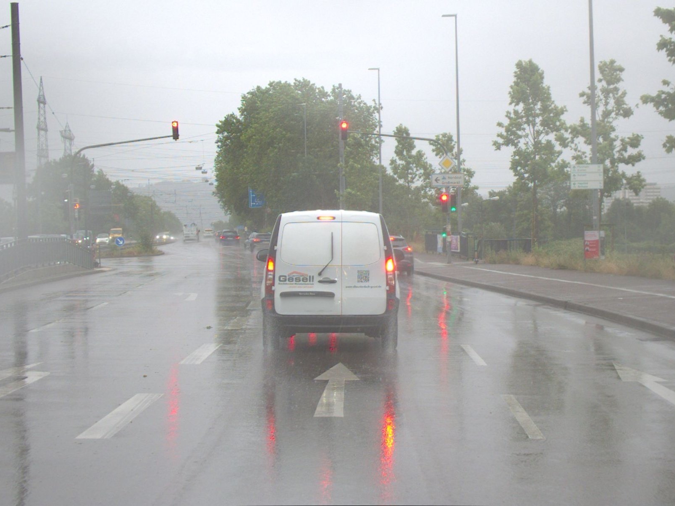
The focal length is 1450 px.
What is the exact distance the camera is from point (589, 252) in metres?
47.3

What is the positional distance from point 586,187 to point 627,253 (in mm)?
4106

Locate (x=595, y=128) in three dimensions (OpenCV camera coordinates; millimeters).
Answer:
(8755, -4208, 49028)

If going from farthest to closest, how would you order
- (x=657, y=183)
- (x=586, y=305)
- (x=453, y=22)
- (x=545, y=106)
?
(x=453, y=22) > (x=545, y=106) > (x=657, y=183) > (x=586, y=305)

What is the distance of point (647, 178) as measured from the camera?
49.1m

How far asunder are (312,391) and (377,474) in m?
1.28

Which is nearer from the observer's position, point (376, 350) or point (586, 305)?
point (376, 350)

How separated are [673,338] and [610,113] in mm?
29683

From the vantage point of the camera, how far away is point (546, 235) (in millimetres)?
59919

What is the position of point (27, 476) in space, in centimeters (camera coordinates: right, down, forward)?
(-189, 135, 884)

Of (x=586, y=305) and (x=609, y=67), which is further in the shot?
(x=609, y=67)

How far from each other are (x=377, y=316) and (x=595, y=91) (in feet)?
109

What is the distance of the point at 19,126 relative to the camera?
46375 millimetres

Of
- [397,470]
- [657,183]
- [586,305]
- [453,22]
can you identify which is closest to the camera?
[397,470]

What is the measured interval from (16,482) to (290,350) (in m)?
9.31

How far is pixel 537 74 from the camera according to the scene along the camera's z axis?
199ft

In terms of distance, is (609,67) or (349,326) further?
(609,67)

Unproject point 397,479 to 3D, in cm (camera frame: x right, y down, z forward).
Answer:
(73, 274, 1764)

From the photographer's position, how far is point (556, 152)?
59.8m

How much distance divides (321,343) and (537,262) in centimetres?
3746

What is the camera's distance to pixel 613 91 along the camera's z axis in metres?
49.5

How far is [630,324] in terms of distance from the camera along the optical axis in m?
23.0

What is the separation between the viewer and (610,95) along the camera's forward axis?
49497 mm
